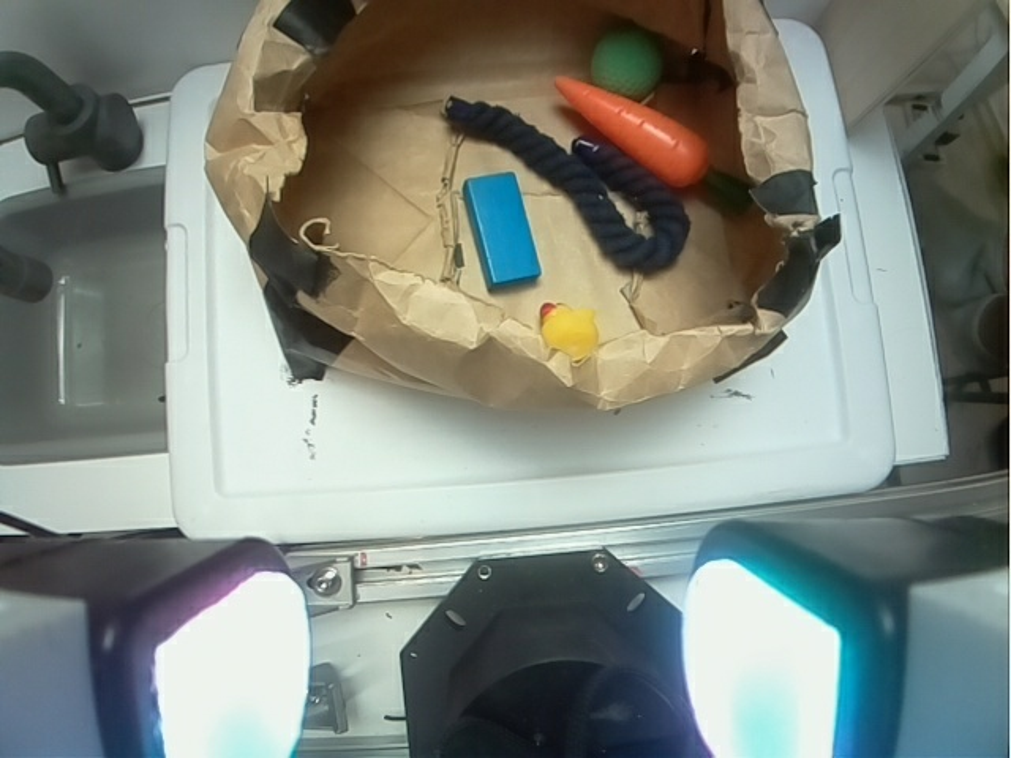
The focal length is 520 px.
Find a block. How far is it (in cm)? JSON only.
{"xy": [501, 229], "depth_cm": 28.7}
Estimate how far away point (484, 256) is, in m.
0.287
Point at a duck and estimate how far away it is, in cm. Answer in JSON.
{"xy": [569, 329], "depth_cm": 27.6}
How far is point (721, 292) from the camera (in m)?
0.289
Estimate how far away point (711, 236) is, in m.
0.293
